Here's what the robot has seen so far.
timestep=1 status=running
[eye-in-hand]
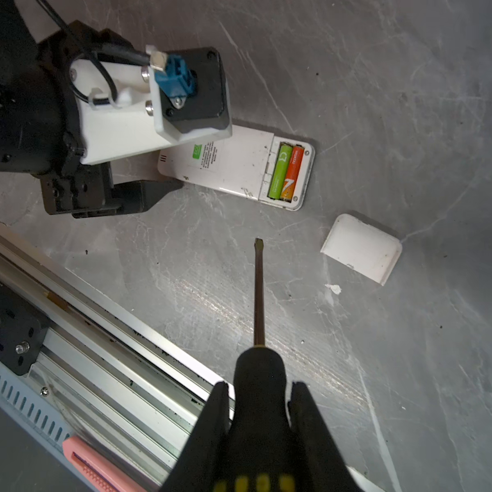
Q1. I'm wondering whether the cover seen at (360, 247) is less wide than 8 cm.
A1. Yes.

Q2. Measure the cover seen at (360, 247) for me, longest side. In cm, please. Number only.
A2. 5.9

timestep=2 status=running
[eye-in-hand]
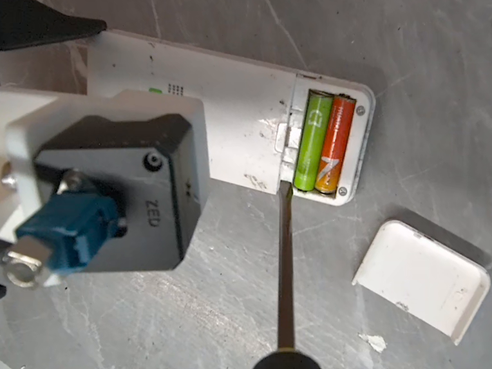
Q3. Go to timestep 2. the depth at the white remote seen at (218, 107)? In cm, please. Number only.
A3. 20.2

